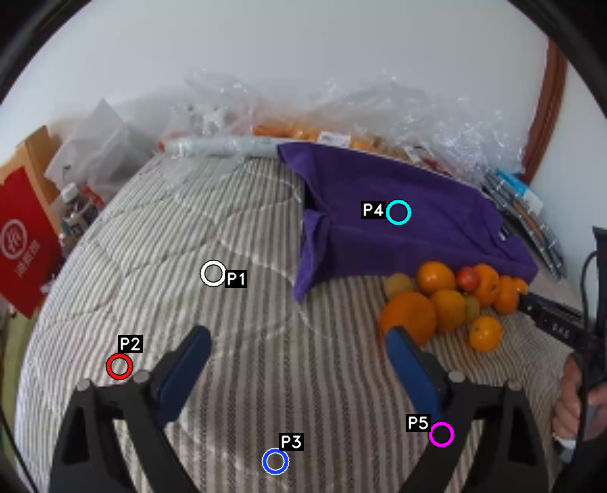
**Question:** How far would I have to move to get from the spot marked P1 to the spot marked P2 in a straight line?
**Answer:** 10.2 centimeters.

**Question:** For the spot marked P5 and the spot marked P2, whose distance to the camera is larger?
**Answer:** The spot marked P2.

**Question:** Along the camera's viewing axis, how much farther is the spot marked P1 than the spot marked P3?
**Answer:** 8.4 centimeters.

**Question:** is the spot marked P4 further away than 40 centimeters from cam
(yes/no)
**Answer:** No.

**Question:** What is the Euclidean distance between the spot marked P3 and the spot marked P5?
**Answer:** 9.1 centimeters.

